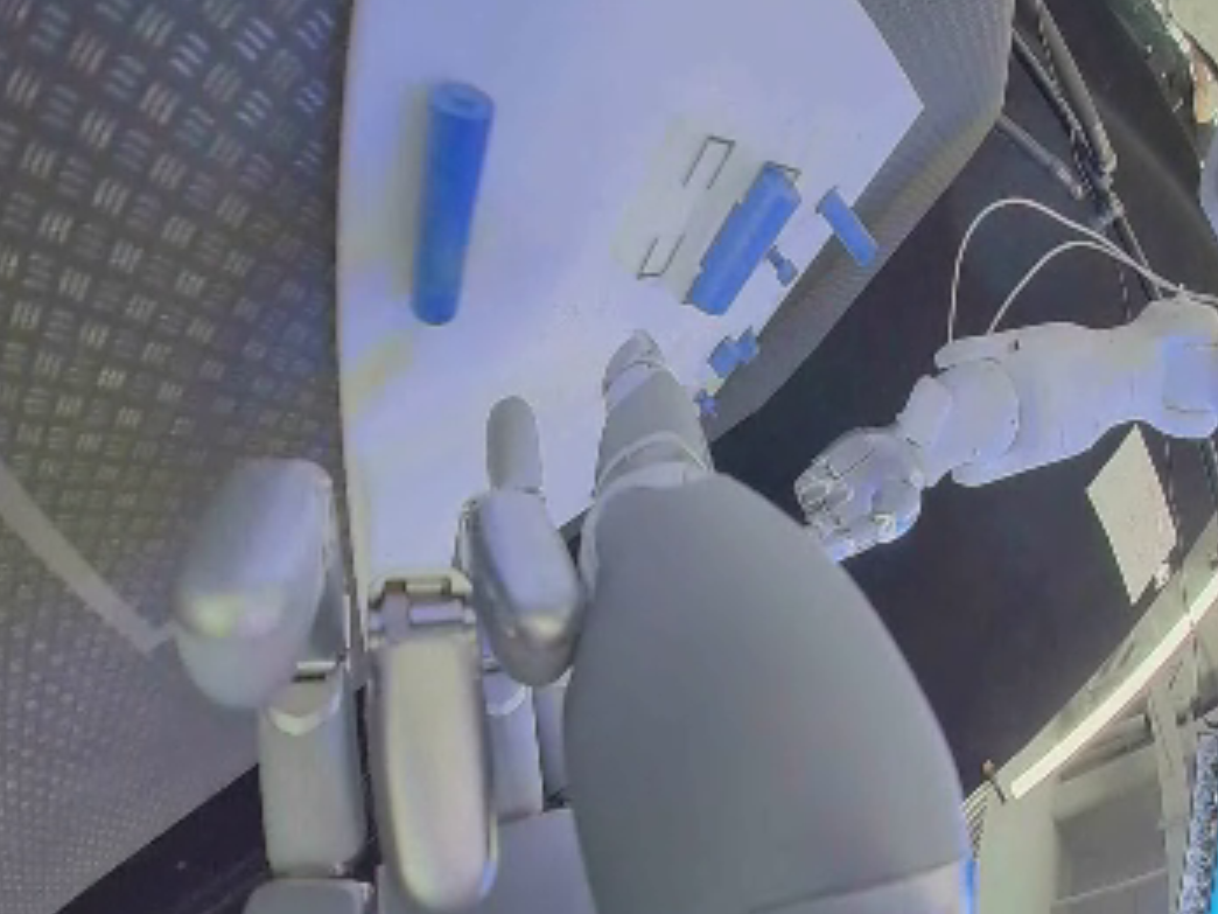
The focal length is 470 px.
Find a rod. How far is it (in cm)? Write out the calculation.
Pixel: (456, 201)
Edges: (433, 324), (463, 84)
Span in pixels = √((463 - 433)² + (324 - 84)²) = 242 px
Physical span ≈ 4.8 cm
Depth = focal length · physical span / span in pixels = 470 · 4.8 / 242 = 9.3 cm
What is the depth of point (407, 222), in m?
0.105
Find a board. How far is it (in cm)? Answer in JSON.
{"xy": [582, 1], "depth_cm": 8.7}
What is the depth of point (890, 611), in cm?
100.9
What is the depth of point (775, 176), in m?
0.168
